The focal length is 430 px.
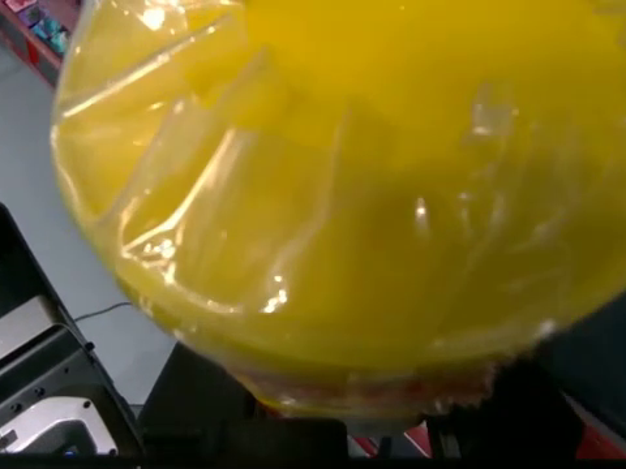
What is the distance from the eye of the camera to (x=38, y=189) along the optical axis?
1.550 meters

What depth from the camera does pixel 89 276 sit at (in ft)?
4.436

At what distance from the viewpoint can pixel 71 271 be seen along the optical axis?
4.491ft

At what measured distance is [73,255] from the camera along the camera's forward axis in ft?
4.573
